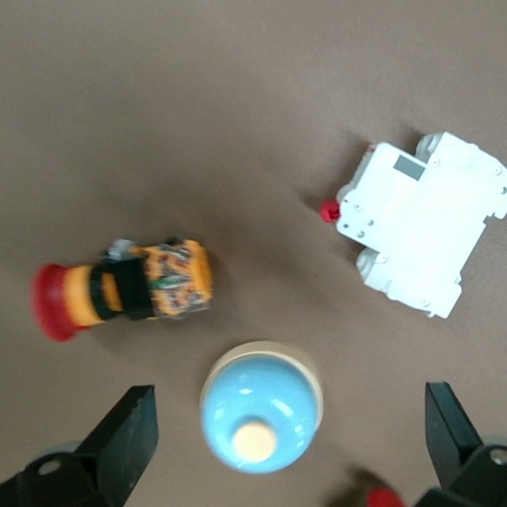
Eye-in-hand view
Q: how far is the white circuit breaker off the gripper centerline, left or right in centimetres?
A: 5.5 cm right
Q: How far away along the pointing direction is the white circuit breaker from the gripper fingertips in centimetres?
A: 4.6 cm
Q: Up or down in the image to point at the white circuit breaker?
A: Up
